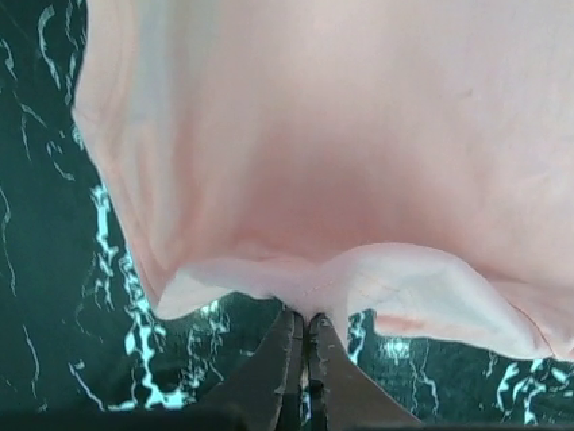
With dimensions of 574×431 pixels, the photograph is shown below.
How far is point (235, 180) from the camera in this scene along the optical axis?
31.4cm

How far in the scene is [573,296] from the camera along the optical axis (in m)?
0.32

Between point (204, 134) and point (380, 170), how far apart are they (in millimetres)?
103

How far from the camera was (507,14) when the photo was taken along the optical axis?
0.28 m

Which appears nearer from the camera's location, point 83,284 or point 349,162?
point 349,162

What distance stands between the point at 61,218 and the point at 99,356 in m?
0.10

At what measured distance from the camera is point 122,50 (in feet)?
0.99

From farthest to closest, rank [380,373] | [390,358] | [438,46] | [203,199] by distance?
[390,358], [203,199], [438,46], [380,373]

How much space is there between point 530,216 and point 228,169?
18.1cm

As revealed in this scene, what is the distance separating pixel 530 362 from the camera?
0.33 metres

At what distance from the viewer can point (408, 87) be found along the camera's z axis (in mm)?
296

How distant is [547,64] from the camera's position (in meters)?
0.29

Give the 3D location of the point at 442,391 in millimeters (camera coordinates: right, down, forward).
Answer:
(105, 119, 343)

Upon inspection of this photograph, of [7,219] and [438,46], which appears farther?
[7,219]

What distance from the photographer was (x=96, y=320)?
347 mm

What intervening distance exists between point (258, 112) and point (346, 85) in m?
0.05

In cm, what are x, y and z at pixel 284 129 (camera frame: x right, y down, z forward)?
(-0.1, -4.9, 30.5)

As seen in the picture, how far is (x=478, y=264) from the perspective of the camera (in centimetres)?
31.6

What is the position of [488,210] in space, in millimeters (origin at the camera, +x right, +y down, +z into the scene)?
(120, -3, 308)

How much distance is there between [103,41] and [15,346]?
0.21 m

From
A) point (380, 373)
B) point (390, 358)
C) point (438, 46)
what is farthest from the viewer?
point (390, 358)

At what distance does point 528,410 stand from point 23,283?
0.35 m
